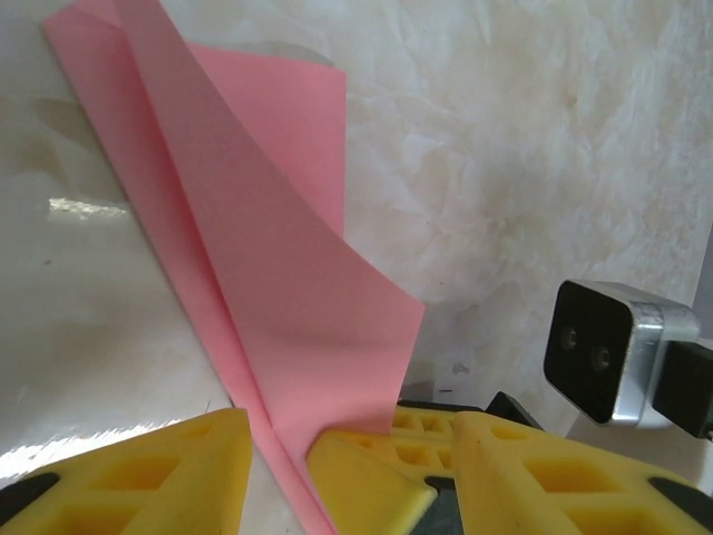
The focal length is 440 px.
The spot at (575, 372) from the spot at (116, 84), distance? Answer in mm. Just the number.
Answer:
157
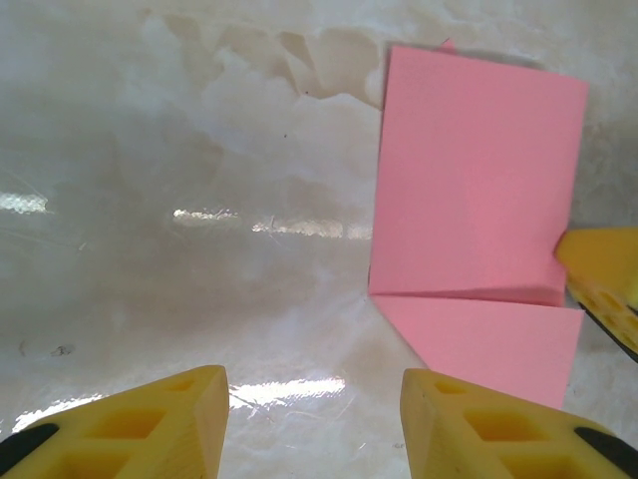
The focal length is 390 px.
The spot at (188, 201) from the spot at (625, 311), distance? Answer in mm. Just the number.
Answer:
175
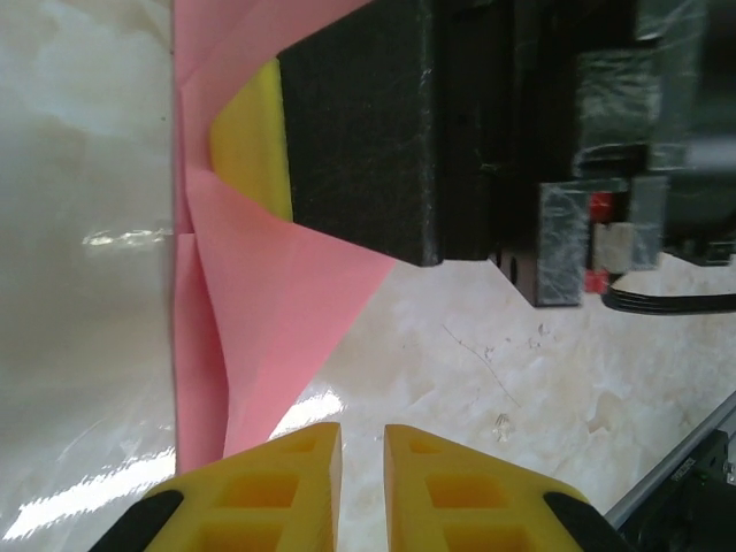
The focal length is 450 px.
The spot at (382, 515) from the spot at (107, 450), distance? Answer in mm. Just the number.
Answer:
111
